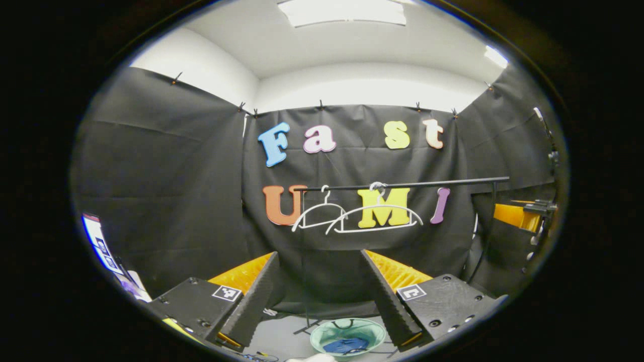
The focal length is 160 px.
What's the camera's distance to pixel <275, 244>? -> 96 cm
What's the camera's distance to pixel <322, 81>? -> 145 cm
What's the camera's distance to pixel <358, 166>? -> 96 cm
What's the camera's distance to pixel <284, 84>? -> 153 cm
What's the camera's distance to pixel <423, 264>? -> 79 cm
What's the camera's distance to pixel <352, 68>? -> 139 cm
